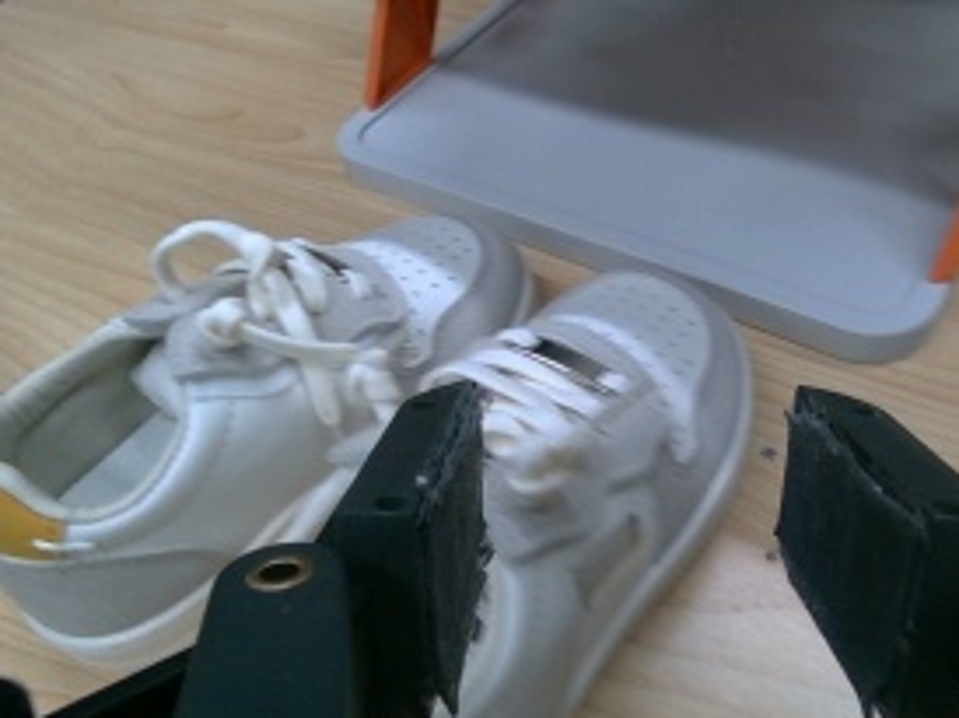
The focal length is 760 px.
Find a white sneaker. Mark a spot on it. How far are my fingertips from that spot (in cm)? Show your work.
Where the fingertips would meet: pixel (633, 464), depth ≈ 11.2 cm
White sneaker: pixel (169, 453), depth ≈ 16.2 cm
Ahead = object depth - fingertip depth = 16.2 - 11.2 = 5.0 cm
Right of the fingertips ≈ -9.5 cm
Down from the fingertips ≈ 0.1 cm
Straight-line distance = sqrt(ahead^2 + right^2 + down^2) = sqrt(5.0^2 + (-9.5)^2 + 0.1^2) = 10.7 cm
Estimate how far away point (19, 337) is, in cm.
27.8
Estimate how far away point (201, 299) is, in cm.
17.5
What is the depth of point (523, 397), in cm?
16.0
